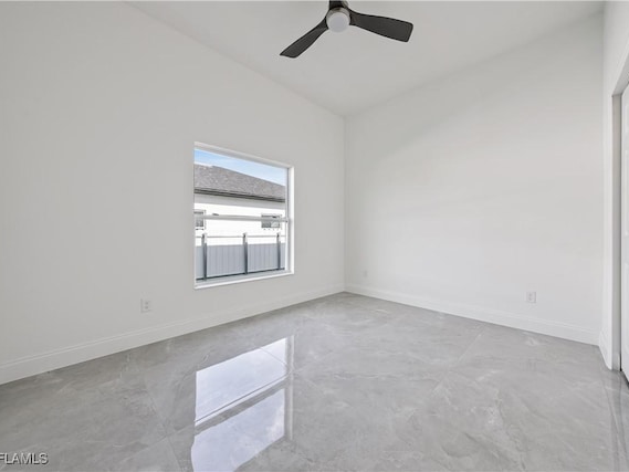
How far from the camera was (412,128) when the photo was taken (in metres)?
3.82

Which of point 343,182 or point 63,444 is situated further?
point 343,182

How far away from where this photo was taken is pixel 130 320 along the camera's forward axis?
258 centimetres

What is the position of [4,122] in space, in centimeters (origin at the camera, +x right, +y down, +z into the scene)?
(-215, -79, 203)

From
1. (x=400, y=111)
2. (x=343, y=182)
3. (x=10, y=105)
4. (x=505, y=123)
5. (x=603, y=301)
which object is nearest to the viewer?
(x=10, y=105)

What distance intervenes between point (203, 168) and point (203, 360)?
2.00 m

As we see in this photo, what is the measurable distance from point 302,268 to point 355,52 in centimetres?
279

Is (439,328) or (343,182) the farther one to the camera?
(343,182)

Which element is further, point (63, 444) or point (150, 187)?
point (150, 187)

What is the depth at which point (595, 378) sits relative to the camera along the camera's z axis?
74.9 inches

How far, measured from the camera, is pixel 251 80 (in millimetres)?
3430

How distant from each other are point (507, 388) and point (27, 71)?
4051 millimetres

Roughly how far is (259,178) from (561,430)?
141 inches

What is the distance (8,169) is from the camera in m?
2.04

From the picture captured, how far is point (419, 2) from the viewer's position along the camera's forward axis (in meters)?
2.37

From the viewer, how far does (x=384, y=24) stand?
86.7 inches

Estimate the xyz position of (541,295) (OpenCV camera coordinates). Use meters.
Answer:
(2.34, 0.61, 2.77)

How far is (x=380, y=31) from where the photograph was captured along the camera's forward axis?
2.30 metres

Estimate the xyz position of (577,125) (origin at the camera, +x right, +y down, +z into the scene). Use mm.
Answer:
(2514, -1054, 2554)

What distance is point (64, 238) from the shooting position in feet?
7.40

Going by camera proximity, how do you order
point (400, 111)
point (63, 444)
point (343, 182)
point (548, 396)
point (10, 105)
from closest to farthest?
point (63, 444) < point (548, 396) < point (10, 105) < point (400, 111) < point (343, 182)

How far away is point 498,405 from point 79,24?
4088 mm

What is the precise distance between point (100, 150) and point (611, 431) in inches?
153
